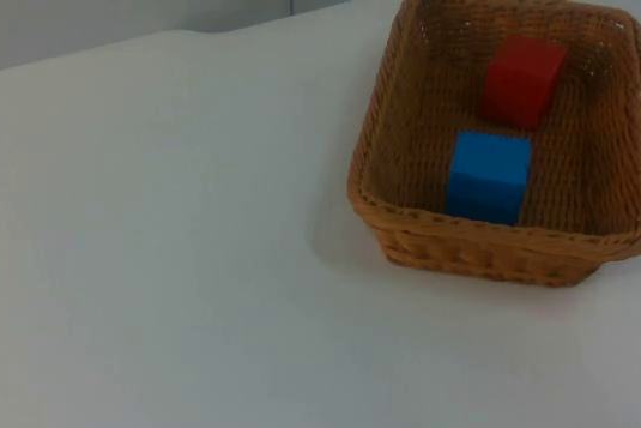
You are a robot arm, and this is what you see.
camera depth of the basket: 47.8 centimetres
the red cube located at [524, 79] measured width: 5.2 centimetres
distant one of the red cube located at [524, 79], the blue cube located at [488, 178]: The red cube
